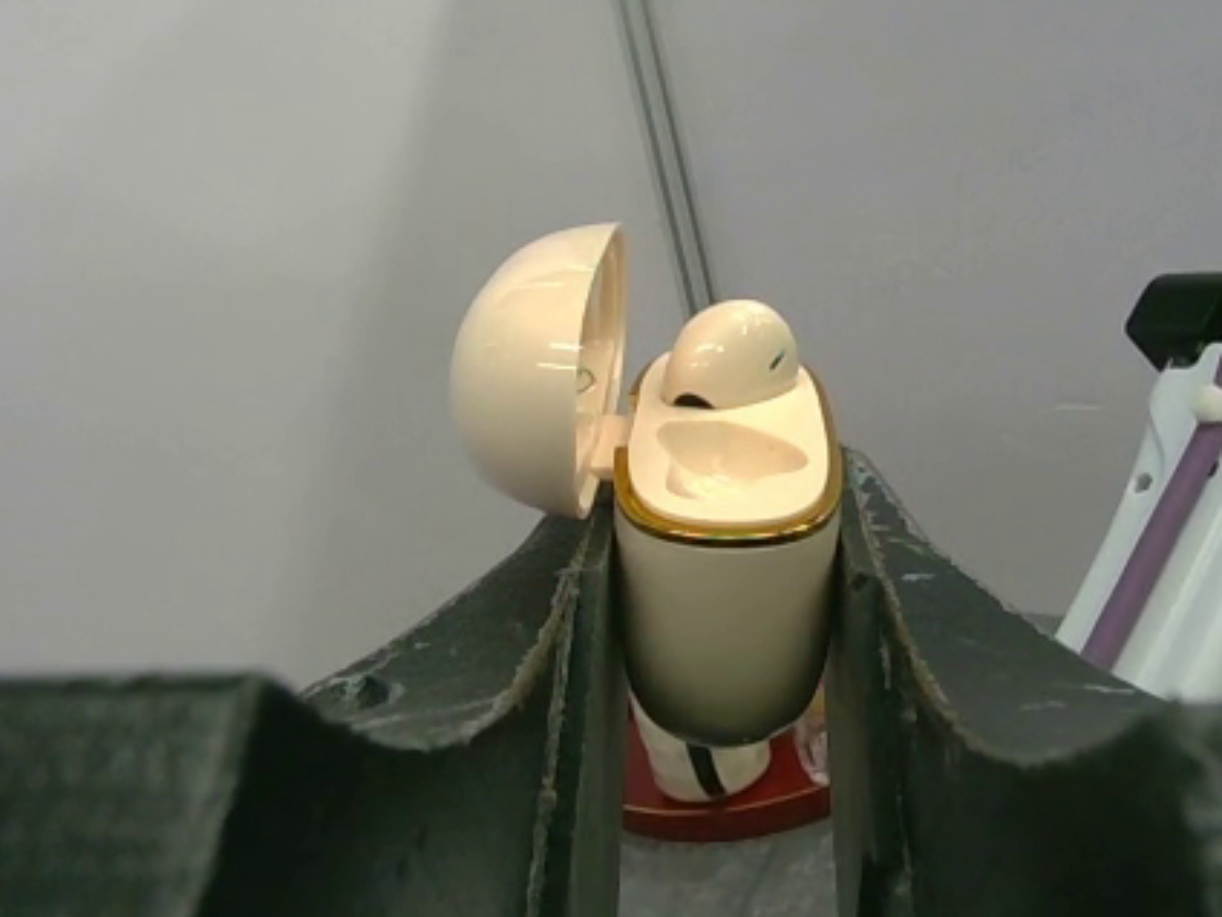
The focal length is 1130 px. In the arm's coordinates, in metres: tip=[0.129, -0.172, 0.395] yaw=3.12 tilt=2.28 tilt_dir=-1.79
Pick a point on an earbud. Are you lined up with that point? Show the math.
Earbud: pixel (736, 350)
Spot straight below the gripper: (736, 480)
Error right in the image ≈ 0.005 m
Error up in the image ≈ -0.005 m, after correcting for the viewing angle (in raw pixels, the point is above the landing spot)
Image right, in the arm's axes = (cos(yaw), sin(yaw)) = (cos(3.12), sin(3.12)) = (-1.000, 0.022)
Image up, in the arm's axes = (-sin(yaw), cos(yaw)) = (-0.022, -1.000)
Move = error right × image right + error up × image up = 0.005 × (-1.000, 0.022) + (-0.005) × (-0.022, -1.000) = (-0.005, 0.005) m
Goal = tip + move = (0.129, -0.172) + (-0.005, 0.005) = (0.124, -0.167) m
Length of the move = √((-0.005)² + 0.005²) = 0.007 m
Lined up (within 0.02 m)? 0.007 < 0.02, so yes
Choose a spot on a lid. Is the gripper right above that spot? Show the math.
Lid: pixel (537, 364)
Spot straight below the gripper: (736, 480)
Error right in the image ≈ -0.018 m
Error up in the image ≈ -0.014 m, after correcting for the viewing angle (in raw pixels, the point is above the landing spot)
Image right, in the arm's axes = (cos(yaw), sin(yaw)) = (cos(3.12), sin(3.12)) = (-1.000, 0.022)
Image up, in the arm's axes = (-sin(yaw), cos(yaw)) = (-0.022, -1.000)
Move = error right × image right + error up × image up = -0.018 × (-1.000, 0.022) + (-0.014) × (-0.022, -1.000) = (0.018, 0.014) m
Goal = tip + move = (0.129, -0.172) + (0.018, 0.014) = (0.147, -0.158) m
Length of the move = √(0.018² + 0.014²) = 0.023 m
Lined up (within 0.02 m)? 0.023 ≥ 0.02, so no
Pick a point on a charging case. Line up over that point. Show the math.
Charging case: pixel (727, 494)
Spot straight below the gripper: (736, 480)
Error right in the image ≈ 0.000 m
Error up in the image ≈ -0.022 m
Image right, in the arm's axes = (cos(yaw), sin(yaw)) = (cos(3.12), sin(3.12)) = (-1.000, 0.022)
Image up, in the arm's axes = (-sin(yaw), cos(yaw)) = (-0.022, -1.000)
Move = error right × image right + error up × image up = 0.000 × (-1.000, 0.022) + (-0.022) × (-0.022, -1.000) = (0.000, 0.022) m
Goal = tip + move = (0.129, -0.172) + (0.000, 0.022) = (0.129, -0.150) m
Length of the move = √(0.000² + 0.022²) = 0.022 m
Lined up already (within 0.02 m)? 0.022 ≥ 0.02, so no
